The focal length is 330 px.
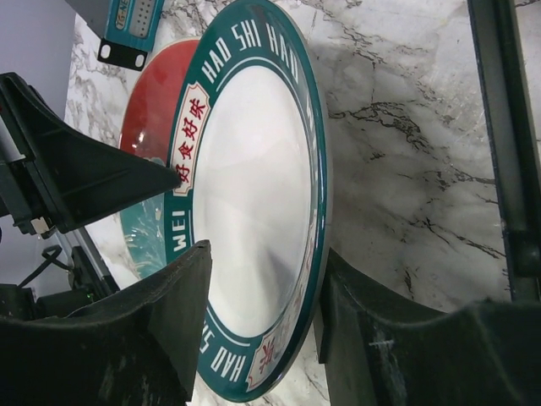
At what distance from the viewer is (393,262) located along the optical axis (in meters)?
0.166

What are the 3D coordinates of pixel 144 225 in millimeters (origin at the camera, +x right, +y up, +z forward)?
(-119, -18, 307)

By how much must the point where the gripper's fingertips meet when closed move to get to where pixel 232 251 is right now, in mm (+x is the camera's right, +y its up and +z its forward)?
(-19, -9, 57)

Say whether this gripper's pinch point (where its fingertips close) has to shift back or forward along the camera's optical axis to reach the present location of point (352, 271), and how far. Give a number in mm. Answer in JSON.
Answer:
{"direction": "back", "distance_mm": 45}

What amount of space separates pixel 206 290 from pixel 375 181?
0.099m

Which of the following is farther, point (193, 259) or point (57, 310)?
point (57, 310)

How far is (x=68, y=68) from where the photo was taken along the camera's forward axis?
523mm

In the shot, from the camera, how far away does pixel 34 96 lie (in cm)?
20.1

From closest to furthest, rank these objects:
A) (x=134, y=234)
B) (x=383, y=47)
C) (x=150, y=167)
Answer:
(x=383, y=47) → (x=150, y=167) → (x=134, y=234)

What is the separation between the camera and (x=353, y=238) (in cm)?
18.1

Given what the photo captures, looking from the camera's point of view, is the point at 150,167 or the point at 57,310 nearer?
the point at 150,167

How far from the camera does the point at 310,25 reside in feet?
0.625

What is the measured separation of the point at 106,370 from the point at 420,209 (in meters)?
0.142

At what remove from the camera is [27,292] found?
396mm

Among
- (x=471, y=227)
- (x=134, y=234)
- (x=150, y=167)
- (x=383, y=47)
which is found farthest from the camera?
(x=134, y=234)

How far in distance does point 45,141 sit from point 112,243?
8.87 inches

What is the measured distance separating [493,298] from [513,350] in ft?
0.429

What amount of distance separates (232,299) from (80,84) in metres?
0.413

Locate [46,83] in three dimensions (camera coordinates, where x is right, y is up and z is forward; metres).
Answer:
(-0.355, 0.191, 0.513)

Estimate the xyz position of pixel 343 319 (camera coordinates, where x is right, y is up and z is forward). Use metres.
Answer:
(0.016, -0.027, 0.077)

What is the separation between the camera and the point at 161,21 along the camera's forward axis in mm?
298

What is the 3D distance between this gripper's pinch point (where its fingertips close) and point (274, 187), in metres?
0.039

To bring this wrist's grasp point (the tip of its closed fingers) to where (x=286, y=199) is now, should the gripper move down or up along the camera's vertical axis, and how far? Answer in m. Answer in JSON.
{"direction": "up", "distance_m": 0.023}

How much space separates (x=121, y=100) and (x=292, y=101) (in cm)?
28.5

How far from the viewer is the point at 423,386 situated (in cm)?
4.3

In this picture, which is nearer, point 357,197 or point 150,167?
point 357,197

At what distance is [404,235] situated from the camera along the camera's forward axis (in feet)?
0.531
